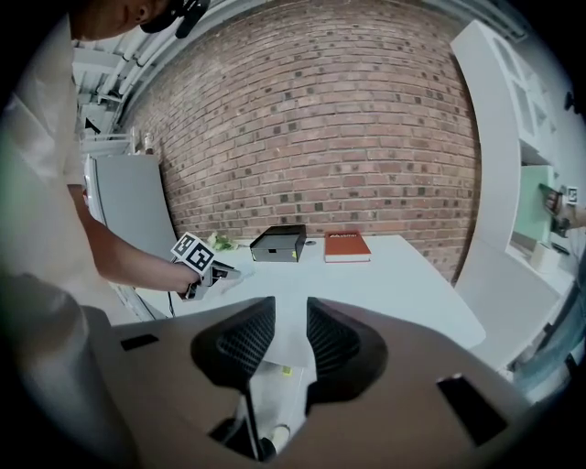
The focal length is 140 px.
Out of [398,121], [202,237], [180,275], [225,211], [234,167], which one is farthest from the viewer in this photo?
[202,237]

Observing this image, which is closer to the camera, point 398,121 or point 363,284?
point 363,284

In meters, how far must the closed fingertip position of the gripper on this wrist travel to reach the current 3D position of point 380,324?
0.071

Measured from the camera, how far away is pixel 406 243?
54.5 cm

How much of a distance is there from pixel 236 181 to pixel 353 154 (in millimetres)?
645

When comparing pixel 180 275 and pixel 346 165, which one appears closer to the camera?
pixel 180 275

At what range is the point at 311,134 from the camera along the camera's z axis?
578mm

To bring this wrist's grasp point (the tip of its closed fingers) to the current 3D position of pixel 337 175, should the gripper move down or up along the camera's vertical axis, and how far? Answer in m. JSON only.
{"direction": "up", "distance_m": 0.324}

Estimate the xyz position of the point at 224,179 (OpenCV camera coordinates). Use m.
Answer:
(-0.421, -0.320, 0.760)

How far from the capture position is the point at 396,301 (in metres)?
0.286

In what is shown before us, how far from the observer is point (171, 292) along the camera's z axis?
40.8 cm

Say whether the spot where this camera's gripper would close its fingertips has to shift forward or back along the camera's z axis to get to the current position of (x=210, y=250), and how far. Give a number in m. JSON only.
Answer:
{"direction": "forward", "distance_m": 0.197}

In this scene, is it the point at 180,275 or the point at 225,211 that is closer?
the point at 180,275

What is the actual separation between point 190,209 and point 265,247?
31.13 inches

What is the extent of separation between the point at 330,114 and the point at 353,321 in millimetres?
772

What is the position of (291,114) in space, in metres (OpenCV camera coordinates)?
(-0.012, -0.579, 0.559)

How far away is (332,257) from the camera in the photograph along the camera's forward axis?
1.629 ft

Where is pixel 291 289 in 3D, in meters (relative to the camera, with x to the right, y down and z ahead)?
(-0.008, 0.175, 0.404)

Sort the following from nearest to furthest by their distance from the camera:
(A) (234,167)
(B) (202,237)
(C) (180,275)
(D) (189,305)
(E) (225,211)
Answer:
(C) (180,275), (D) (189,305), (A) (234,167), (E) (225,211), (B) (202,237)

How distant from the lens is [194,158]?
0.757 metres

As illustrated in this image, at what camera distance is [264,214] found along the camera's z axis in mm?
782

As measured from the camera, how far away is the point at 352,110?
493 mm

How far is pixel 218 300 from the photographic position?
0.376 m

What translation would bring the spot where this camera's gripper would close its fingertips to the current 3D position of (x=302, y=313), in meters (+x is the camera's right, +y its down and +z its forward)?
(0.028, 0.150, 0.206)

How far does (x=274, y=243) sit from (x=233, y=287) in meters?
0.249

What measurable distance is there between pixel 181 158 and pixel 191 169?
154 mm

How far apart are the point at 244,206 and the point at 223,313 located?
799 mm
